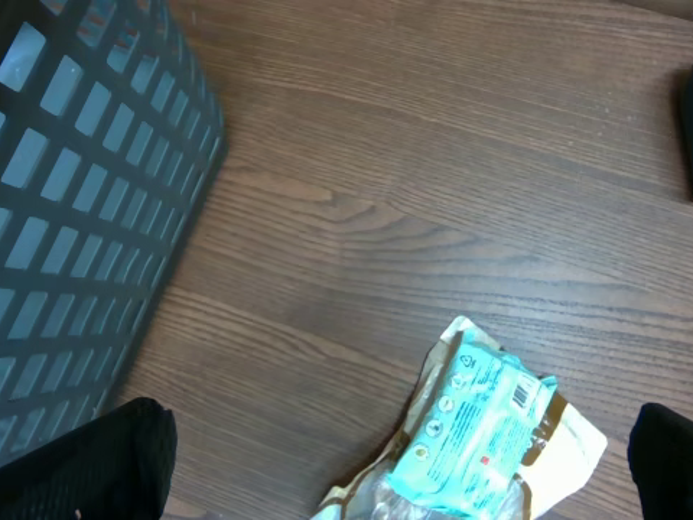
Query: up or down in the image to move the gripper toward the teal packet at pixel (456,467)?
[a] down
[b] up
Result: [a] down
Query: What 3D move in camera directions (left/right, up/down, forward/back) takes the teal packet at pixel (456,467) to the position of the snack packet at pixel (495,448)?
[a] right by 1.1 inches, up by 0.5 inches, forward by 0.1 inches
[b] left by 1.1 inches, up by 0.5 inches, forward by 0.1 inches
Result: [a] right by 1.1 inches, up by 0.5 inches, forward by 0.1 inches
